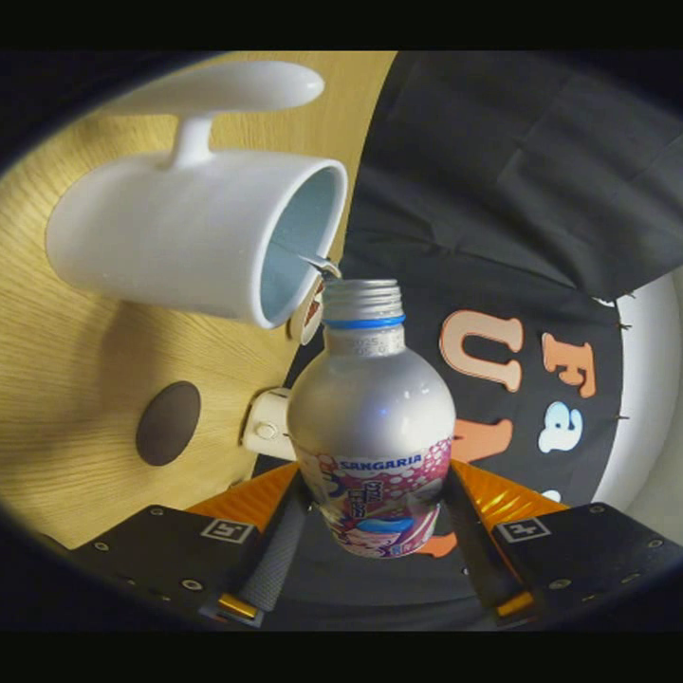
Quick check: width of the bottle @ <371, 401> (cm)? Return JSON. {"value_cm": 6.0}
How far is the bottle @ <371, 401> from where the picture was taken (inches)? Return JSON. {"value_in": 3.8}
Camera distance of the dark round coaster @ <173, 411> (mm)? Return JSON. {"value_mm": 200}
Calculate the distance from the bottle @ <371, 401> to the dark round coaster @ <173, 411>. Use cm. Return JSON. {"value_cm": 18.6}
